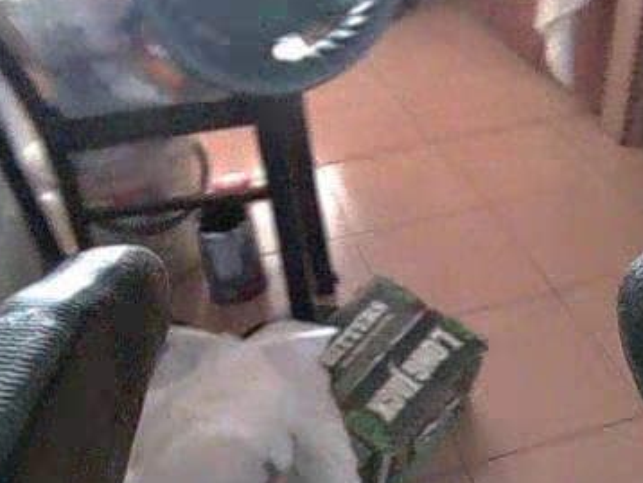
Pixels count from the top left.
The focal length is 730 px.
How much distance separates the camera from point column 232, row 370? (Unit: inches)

22.3in.

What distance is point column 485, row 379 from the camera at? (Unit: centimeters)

106.7cm.

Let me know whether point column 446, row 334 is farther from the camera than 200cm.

No.

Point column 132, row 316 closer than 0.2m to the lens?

Yes.

